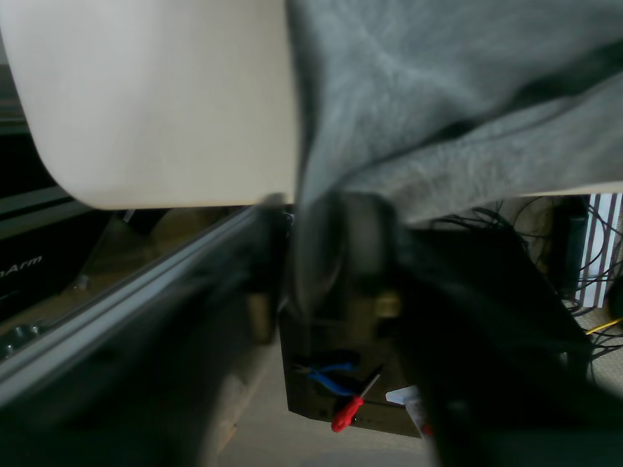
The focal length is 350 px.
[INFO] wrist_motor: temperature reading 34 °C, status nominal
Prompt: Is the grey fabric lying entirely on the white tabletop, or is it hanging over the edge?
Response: Hanging over the edge

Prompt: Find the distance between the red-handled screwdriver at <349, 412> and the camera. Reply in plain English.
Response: The red-handled screwdriver at <349, 412> appears at a camera distance of 61.3 centimeters.

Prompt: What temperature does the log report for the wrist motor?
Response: 34 °C

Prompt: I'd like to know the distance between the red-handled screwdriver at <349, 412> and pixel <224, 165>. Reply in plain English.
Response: As the crow flies, the red-handled screwdriver at <349, 412> to pixel <224, 165> is 53.7 centimeters.

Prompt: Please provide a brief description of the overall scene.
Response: A blurred dark gripper is positioned at the edge of a white table with a rounded corner, where a piece of grey fabric is draped. Below the table are a black surface with hand tools on it, a tangle of dark cables, and a black item with white lettering on the left.

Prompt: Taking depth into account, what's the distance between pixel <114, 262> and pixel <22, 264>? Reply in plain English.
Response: As the crow flies, pixel <114, 262> to pixel <22, 264> is 39.2 centimeters.

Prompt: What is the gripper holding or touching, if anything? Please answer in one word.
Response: Cloth

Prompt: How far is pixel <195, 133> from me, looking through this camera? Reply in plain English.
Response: From the viewpoint of this photo, pixel <195, 133> is 23.2 centimeters away.

